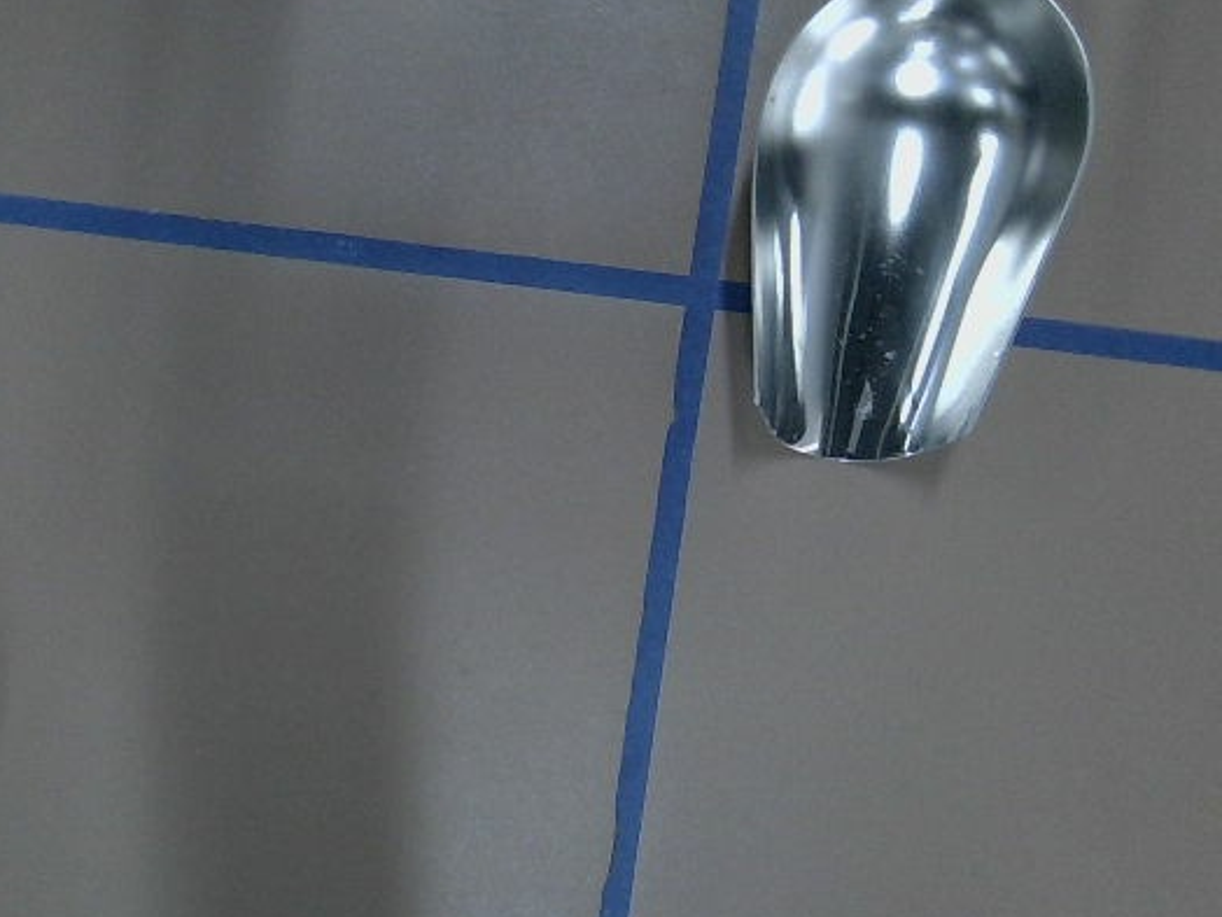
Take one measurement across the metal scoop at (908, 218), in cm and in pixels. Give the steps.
Actual size ~ 9.1 cm
Edges: (754, 218), (1062, 218)
Apparent size = 1062 - 754 = 308 px
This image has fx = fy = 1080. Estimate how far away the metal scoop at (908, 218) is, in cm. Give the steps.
Depth = focal length * actual size / apparent size = 1080 * 9.1 / 308 = 31.9 cm
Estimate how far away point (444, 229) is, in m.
0.364
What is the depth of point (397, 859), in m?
0.377
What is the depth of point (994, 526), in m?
0.361
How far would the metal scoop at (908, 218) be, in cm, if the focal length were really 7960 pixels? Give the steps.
Depth = focal length * actual size / apparent size = 7960 * 9.1 / 308 = 235.2 cm
